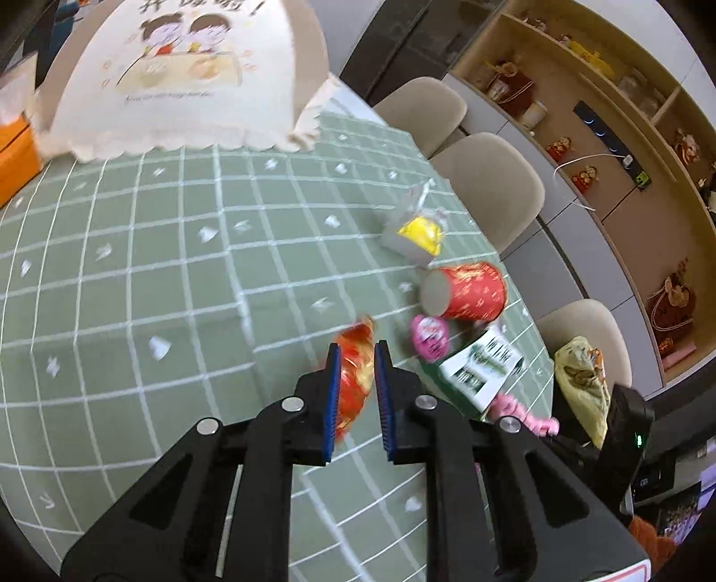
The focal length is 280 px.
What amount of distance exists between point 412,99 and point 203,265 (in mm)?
1255

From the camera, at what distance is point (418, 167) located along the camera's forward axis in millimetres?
487

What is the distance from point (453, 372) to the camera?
0.712 ft

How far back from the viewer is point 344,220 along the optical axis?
0.306 m

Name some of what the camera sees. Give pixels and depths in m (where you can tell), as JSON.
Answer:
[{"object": "green-and-white carton", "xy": [482, 371], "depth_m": 0.232}, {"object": "chair", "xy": [590, 323], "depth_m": 0.427}, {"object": "red cup", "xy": [470, 293], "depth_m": 0.259}, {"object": "yellow packet", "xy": [418, 232], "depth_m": 0.309}, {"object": "pink toy", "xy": [523, 413]}, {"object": "green tablecloth", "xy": [178, 277], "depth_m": 0.184}]

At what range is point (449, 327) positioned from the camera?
0.967 ft

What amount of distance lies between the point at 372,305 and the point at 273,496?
0.222 meters

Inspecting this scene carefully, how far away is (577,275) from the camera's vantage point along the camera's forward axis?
782mm

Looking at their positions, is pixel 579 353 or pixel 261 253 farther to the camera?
pixel 579 353

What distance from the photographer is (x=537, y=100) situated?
2.893 feet

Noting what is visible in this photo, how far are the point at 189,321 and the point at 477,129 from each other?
124.8cm

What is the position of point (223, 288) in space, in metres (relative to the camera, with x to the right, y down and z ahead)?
(-0.104, 0.003, 0.200)

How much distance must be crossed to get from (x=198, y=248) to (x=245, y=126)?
197mm

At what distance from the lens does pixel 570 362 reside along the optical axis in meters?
0.359

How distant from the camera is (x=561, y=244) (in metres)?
0.814

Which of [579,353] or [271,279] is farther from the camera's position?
[579,353]

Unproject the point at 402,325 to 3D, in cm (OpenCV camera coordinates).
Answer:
(4.6, 3.9, 26.6)

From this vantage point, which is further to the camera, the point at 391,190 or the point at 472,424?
the point at 391,190
